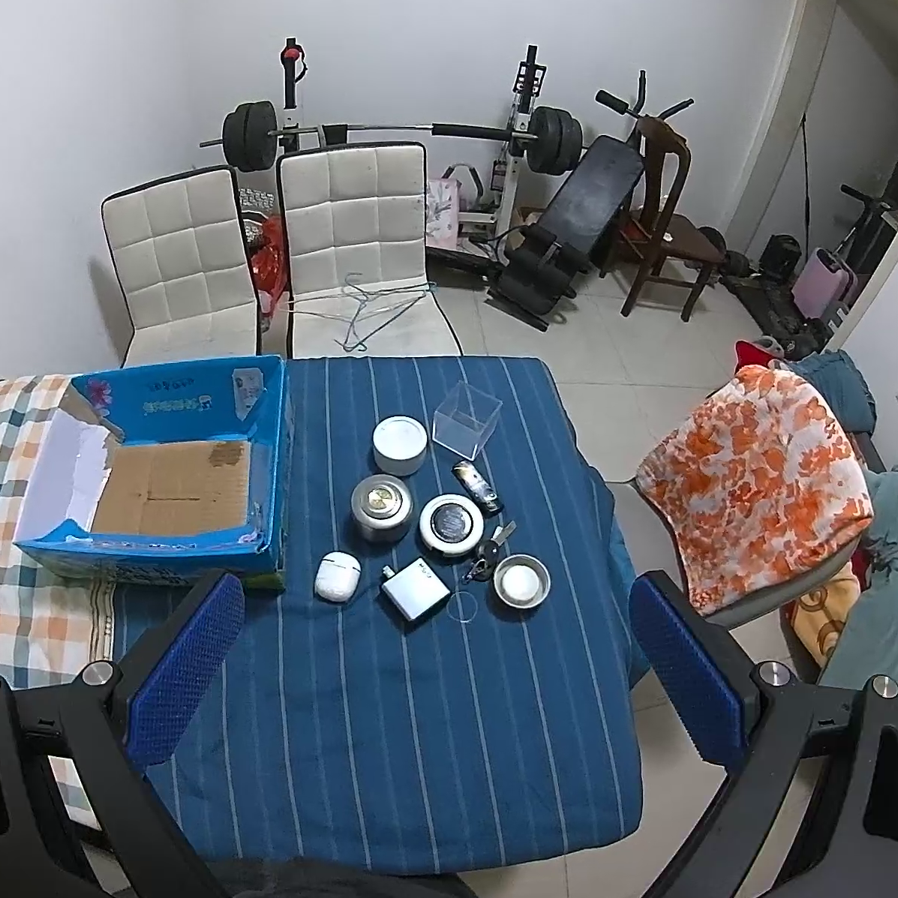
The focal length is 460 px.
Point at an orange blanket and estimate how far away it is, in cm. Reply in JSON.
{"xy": [759, 479], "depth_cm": 65.9}
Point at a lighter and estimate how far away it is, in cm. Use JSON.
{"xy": [476, 487], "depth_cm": 57.7}
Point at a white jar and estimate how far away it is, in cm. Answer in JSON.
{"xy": [399, 443], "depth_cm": 57.3}
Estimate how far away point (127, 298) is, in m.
1.083
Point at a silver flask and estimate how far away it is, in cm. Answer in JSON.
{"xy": [415, 592], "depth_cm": 47.5}
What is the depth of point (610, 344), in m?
1.894
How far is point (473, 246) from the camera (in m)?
2.147
